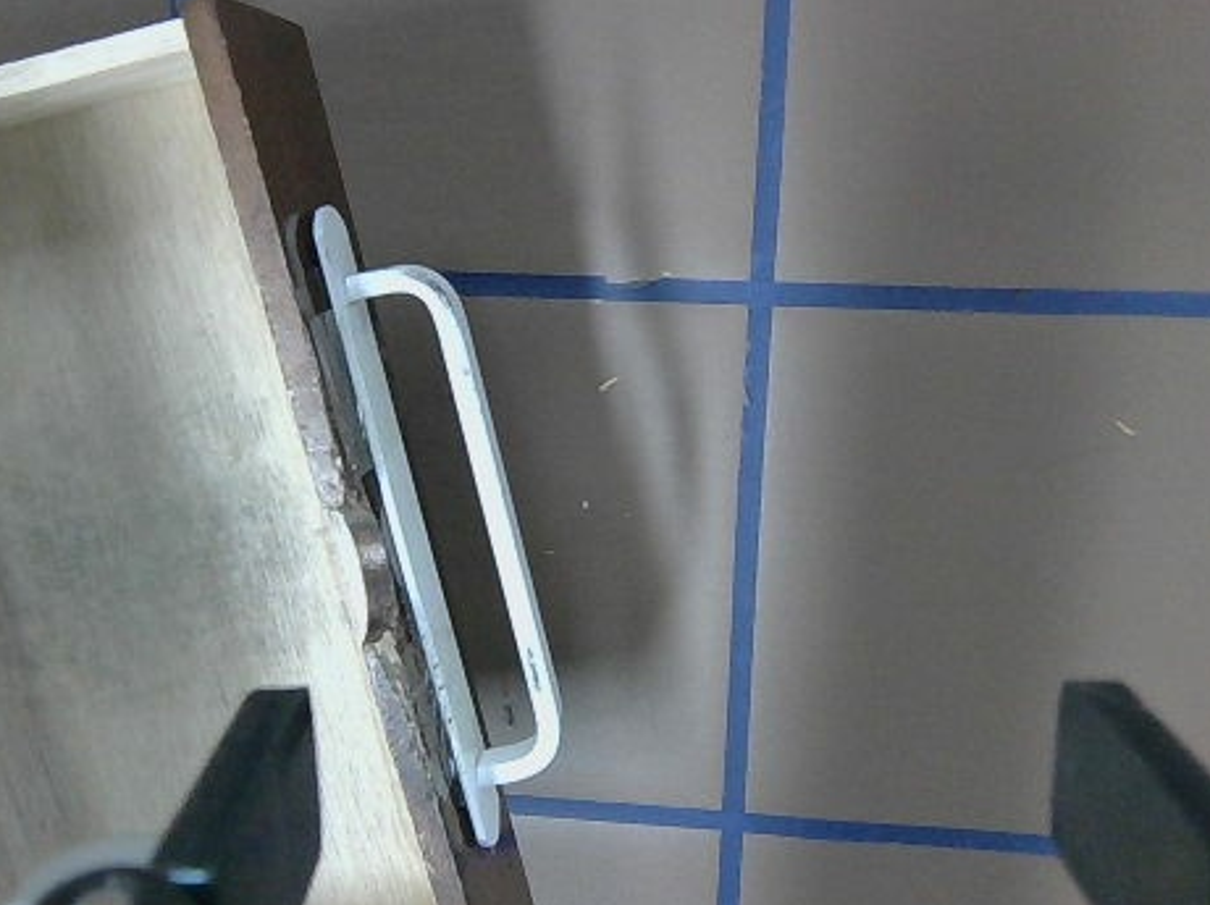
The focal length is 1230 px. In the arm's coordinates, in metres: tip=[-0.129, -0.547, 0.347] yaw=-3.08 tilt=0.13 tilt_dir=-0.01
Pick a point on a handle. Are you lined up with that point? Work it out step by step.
Handle: pixel (484, 767)
Where the gripper would land: (754, 338)
Error right in the image ≈ -0.079 m
Error up in the image ≈ -0.115 m
Image right, in the arm's axes = (cos(yaw), sin(yaw)) = (cos(-3.08), sin(-3.08)) = (-0.998, -0.062)
Image up, in the arm's axes = (-sin(yaw), cos(yaw)) = (0.062, -0.998)
Move = error right · image right + error up · image up = -0.079 · (-0.998, -0.062) + (-0.115) · (0.062, -0.998) = (0.072, 0.120) m
Target = tip + move = (-0.129, -0.547) + (0.072, 0.120) = (-0.057, -0.427) m
Length of the move = √(0.072² + 0.120²) = 0.140 m
Lined up (within 0.02 m)? 0.140 ≥ 0.02, so no
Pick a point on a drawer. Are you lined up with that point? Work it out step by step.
Drawer: pixel (45, 439)
Where the gripper would land: (754, 338)
Error right in the image ≈ -0.234 m
Error up in the image ≈ -0.018 m
Image right, in the arm's axes = (cos(yaw), sin(yaw)) = (cos(-3.08), sin(-3.08)) = (-0.998, -0.062)
Image up, in the arm's axes = (-sin(yaw), cos(yaw)) = (0.062, -0.998)
Move = error right · image right + error up · image up = -0.234 · (-0.998, -0.062) + (-0.018) · (0.062, -0.998) = (0.232, 0.032) m
Target = tip + move = (-0.129, -0.547) + (0.232, 0.032) = (0.103, -0.515) m
Length of the move = √(0.232² + 0.032²) = 0.234 m
Lined up (within 0.02 m)? 0.234 ≥ 0.02, so no
